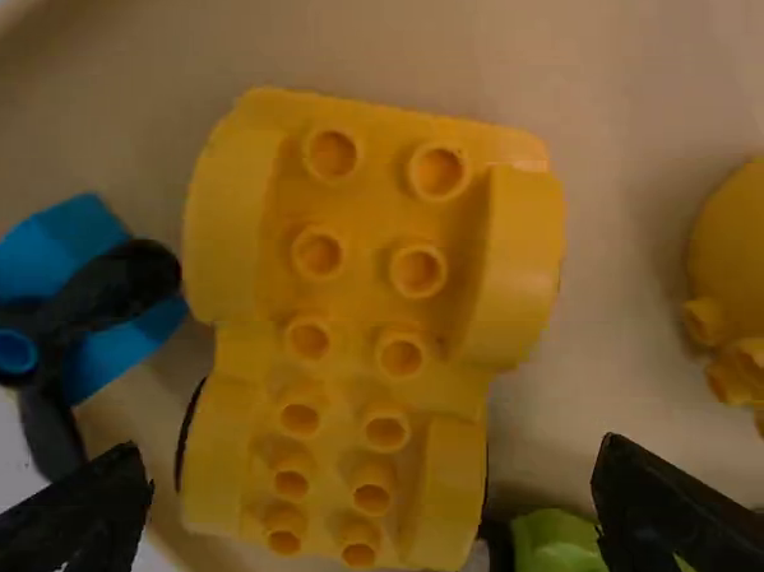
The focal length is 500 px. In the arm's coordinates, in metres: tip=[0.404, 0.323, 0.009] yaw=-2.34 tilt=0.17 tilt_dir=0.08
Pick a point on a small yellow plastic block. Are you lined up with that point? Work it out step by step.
Small yellow plastic block: at (374, 249)
Spot straight below the gripper: (369, 465)
Gap right in the picture ≈ 0.001 m
Gap up in the picture ≈ 0.042 m
Picture right, in the arm's axes = (cos(yaw), sin(yaw)) = (cos(-2.34), sin(-2.34)) = (-0.696, -0.718)
Picture up, in the arm's axes = (-sin(yaw), cos(yaw)) = (0.718, -0.696)
Move = gap right × picture right + gap up × picture up = 0.001 × (-0.696, -0.718) + 0.042 × (0.718, -0.696) = (0.029, -0.030) m
Target = tip + move = (0.404, 0.323) + (0.029, -0.030) = (0.433, 0.293) m
Length of the move = √(0.029² + (-0.030)²) = 0.042 m
Lined up (within 0.02 m)? 0.042 ≥ 0.02, so no
